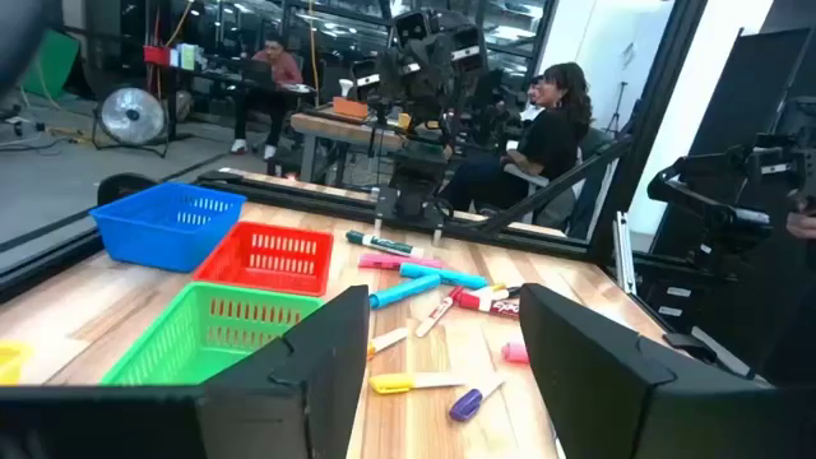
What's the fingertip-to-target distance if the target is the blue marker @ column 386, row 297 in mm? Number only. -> 372
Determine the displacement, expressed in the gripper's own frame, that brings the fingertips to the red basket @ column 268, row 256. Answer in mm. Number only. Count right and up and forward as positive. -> (-184, -142, 364)
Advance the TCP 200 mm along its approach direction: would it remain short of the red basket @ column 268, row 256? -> Yes
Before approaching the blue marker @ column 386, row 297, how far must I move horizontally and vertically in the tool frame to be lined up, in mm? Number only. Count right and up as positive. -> (-39, -176)
